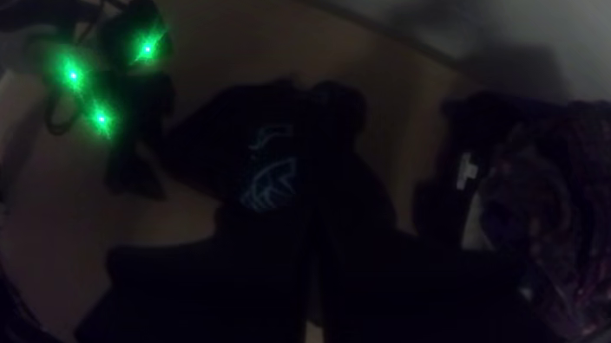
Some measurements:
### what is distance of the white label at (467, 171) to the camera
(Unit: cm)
30.8 cm

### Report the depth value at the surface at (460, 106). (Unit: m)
0.390 m

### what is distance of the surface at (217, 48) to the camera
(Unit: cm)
45.9 cm

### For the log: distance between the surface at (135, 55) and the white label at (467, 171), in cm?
37.8 cm

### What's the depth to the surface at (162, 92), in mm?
289 mm

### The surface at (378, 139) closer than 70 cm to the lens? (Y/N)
Y

